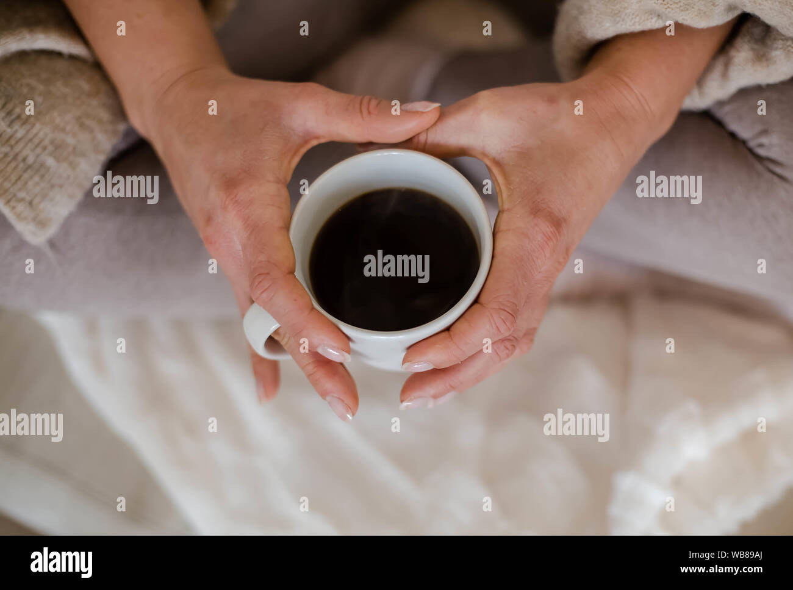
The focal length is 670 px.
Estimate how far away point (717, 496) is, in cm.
38.8
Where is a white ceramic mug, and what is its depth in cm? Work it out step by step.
Pixel: (348, 190)
Opposite edges: (280, 359), (443, 161)
Apparent size = sqrt((443 - 280)^2 + (359 - 161)^2) = 256 px
True size ≈ 10.8 cm
Distance = focal length * true size / apparent size = 670 * 10.8 / 256 = 28.3 cm
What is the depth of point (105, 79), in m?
0.376
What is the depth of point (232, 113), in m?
0.317
